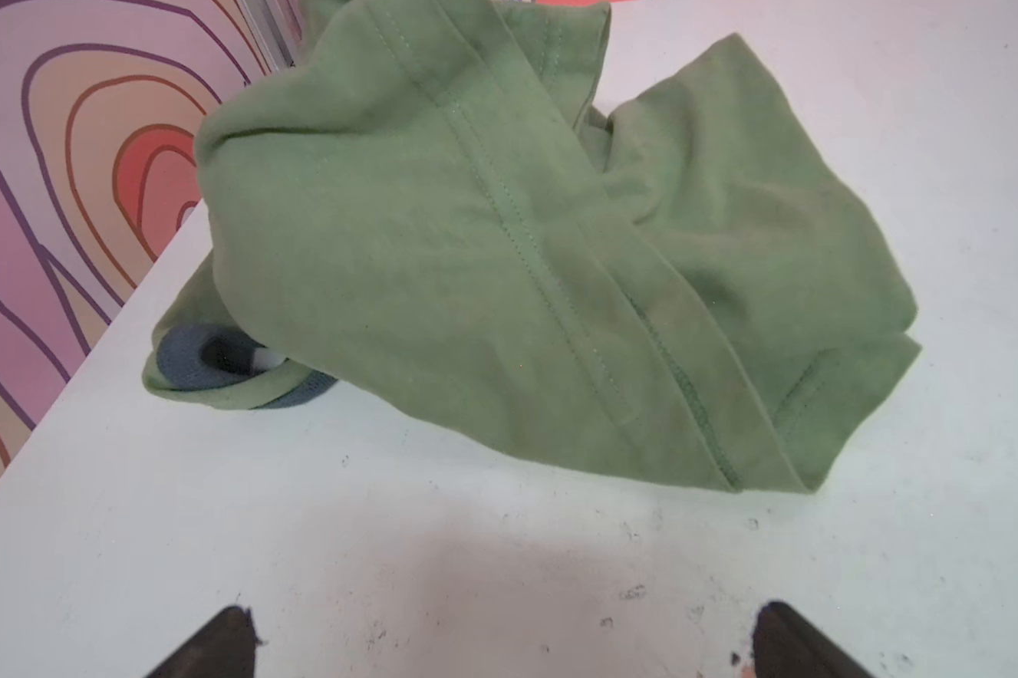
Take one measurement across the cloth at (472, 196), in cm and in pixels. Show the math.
Real size ≈ 24.4 cm
Edge pixels: (212, 114), (906, 335)
Size in pixels = √((906 - 212)² + (335 - 114)²) = 728 px
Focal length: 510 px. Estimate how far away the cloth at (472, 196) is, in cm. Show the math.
Distance = focal length × real size / size in pixels = 510 × 24.4 / 728 = 17.1 cm
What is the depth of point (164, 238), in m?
0.38
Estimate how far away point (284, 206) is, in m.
0.18
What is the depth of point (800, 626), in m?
0.08
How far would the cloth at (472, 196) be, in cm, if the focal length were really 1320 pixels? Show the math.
Distance = focal length × real size / size in pixels = 1320 × 24.4 / 728 = 44.2 cm
